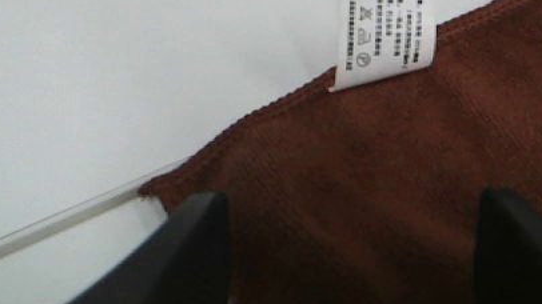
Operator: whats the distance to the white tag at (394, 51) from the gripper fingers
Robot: approx. 3.5 inches
